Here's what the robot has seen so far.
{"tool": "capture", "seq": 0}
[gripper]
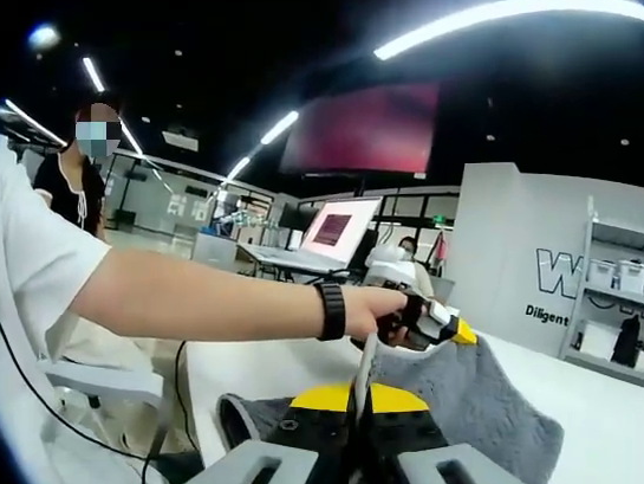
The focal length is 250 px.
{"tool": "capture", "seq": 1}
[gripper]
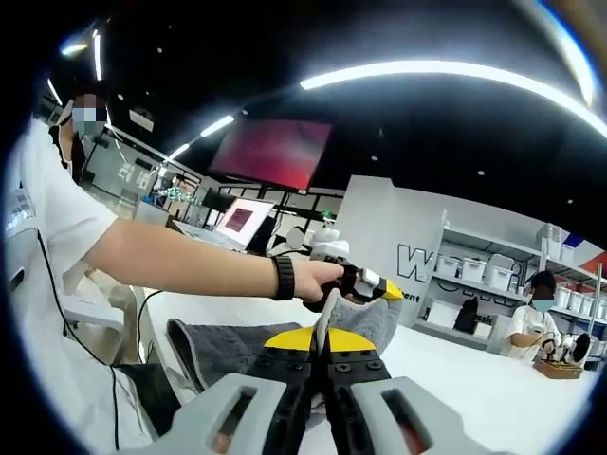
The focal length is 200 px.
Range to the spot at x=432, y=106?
~156 centimetres
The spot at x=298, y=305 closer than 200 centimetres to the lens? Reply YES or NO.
YES
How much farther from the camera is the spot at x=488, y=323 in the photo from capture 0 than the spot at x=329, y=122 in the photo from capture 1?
136 centimetres
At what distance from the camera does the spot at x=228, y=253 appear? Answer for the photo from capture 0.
~343 centimetres
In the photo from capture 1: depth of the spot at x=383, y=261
~282 centimetres
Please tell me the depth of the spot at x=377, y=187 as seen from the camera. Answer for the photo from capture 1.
~308 centimetres
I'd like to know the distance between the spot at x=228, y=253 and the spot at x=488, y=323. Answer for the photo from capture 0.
~346 centimetres
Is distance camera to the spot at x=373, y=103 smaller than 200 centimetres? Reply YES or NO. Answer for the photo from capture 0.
YES
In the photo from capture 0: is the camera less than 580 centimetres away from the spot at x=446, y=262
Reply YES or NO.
YES
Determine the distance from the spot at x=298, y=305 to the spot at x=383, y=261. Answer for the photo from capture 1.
~232 centimetres
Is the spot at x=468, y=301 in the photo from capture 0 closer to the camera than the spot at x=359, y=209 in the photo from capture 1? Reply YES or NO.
YES
